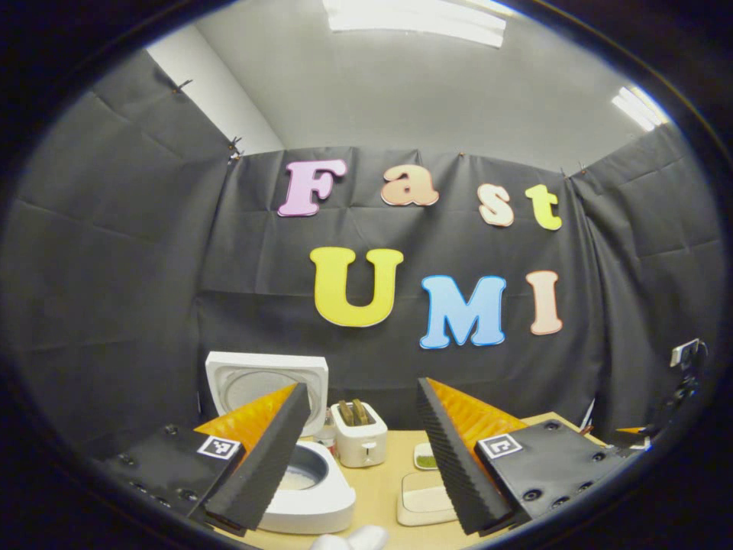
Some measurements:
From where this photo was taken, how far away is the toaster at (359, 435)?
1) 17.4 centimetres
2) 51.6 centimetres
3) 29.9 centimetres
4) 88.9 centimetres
2
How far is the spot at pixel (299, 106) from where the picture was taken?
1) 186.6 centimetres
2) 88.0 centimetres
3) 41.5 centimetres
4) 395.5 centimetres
1
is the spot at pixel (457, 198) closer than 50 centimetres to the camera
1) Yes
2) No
2
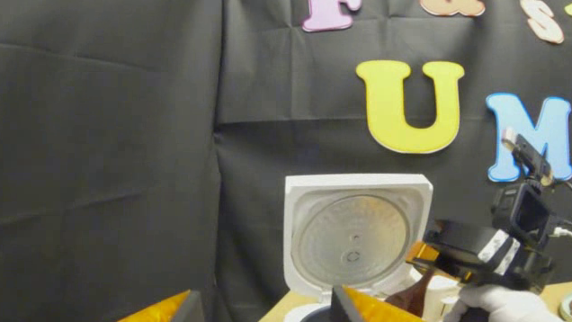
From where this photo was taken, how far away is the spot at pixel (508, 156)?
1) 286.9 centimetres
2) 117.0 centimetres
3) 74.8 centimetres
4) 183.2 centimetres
3
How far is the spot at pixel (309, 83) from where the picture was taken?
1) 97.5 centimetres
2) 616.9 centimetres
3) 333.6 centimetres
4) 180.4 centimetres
1
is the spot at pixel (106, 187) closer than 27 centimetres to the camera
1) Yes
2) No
2
